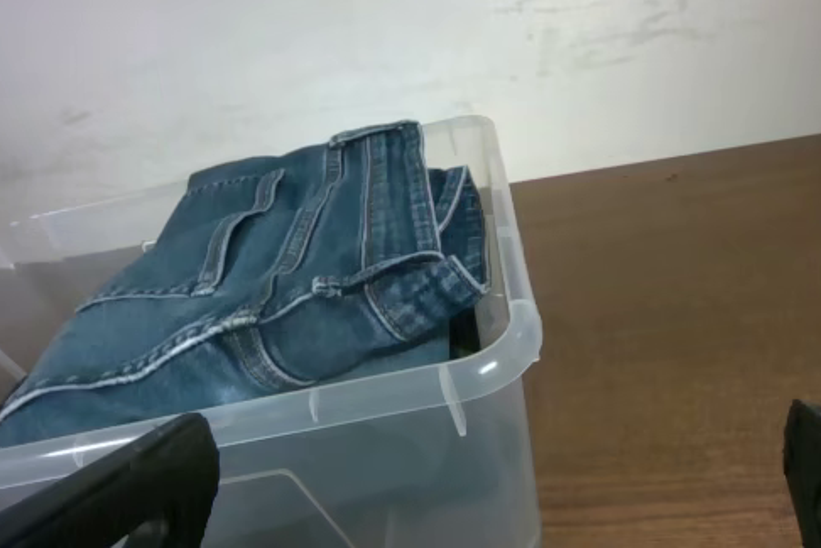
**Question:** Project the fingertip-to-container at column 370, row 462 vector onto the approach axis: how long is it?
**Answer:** 9.2 centimeters

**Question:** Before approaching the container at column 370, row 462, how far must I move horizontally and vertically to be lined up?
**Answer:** Left by 4.3 centimeters, down by 10.2 centimeters

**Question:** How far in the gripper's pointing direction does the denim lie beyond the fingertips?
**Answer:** 15.2 centimeters

